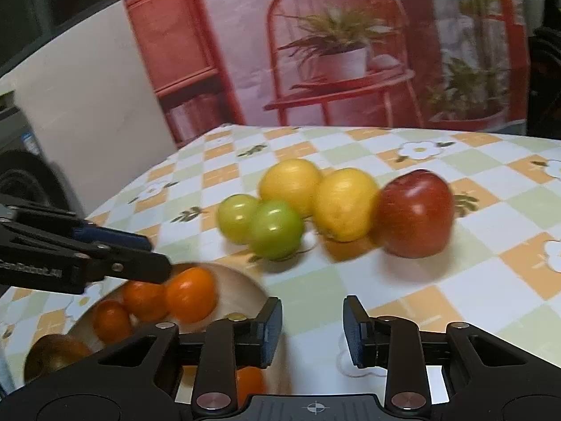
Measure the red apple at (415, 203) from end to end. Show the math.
Physical size ≈ 6.1 cm
Edges: (408, 257), (421, 169)
Size in the image = √((421 − 408)² + (257 − 169)²) = 89 px
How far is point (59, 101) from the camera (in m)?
0.929
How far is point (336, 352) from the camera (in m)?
0.190
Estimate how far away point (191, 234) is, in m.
0.342
